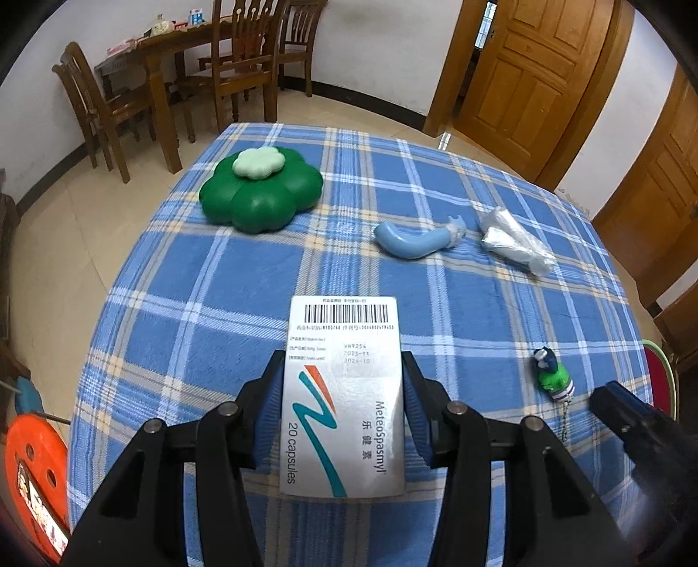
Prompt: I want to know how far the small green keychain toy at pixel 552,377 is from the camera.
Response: 13.0 centimetres

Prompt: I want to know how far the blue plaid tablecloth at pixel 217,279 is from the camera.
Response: 15.6 centimetres

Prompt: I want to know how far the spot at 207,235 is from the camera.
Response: 17.4 centimetres

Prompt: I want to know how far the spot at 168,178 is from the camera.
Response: 105.5 centimetres

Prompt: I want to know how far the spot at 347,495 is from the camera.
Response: 7.8 centimetres

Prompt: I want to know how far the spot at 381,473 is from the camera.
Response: 8.3 centimetres

